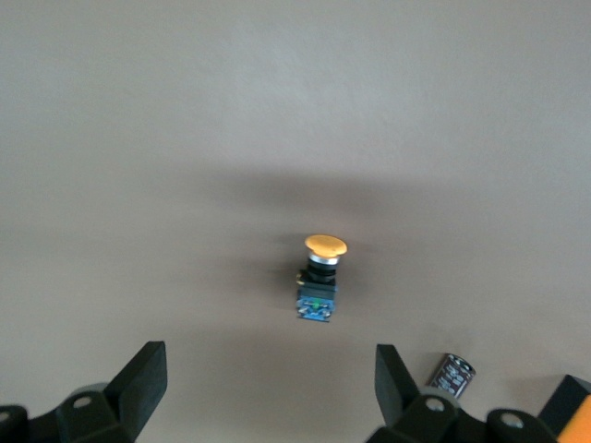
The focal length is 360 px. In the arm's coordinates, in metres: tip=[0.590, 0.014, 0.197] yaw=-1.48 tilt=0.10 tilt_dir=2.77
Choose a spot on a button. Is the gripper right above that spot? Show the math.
Button: at (318, 278)
Going straight down, the gripper lands at: (293, 243)
Offset right in the picture ≈ 0.024 m
Offset up in the picture ≈ -0.026 m
Picture right, in the arm's axes = (cos(yaw), sin(yaw)) = (cos(-1.48), sin(-1.48)) = (0.091, -0.996)
Picture up, in the arm's axes = (-sin(yaw), cos(yaw)) = (0.996, 0.091)
Move = offset right × picture right + offset up × picture up = 0.024 × (0.091, -0.996) + (-0.026) × (0.996, 0.091) = (-0.024, -0.026) m
New position = tip + move = (0.590, 0.014) + (-0.024, -0.026) = (0.566, -0.012) m
Distance to move = √((-0.024)² + (-0.026)²) = 0.035 m
Lined up (within 0.02 m)? 0.035 ≥ 0.02, so no
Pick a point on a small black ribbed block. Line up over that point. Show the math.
Small black ribbed block: at (560, 404)
Going straight down, the gripper lands at: (293, 243)
Offset right in the picture ≈ 0.280 m
Offset up in the picture ≈ -0.175 m
Picture right, in the arm's axes = (cos(yaw), sin(yaw)) = (cos(-1.48), sin(-1.48)) = (0.091, -0.996)
Picture up, in the arm's axes = (-sin(yaw), cos(yaw)) = (0.996, 0.091)
Move = offset right × picture right + offset up × picture up = 0.280 × (0.091, -0.996) + (-0.175) × (0.996, 0.091) = (-0.149, -0.295) m
New position = tip + move = (0.590, 0.014) + (-0.149, -0.295) = (0.441, -0.281) m
Distance to move = √((-0.149)² + (-0.295)²) = 0.330 m
Already lined up (within 0.02 m)? 0.330 ≥ 0.02, so no
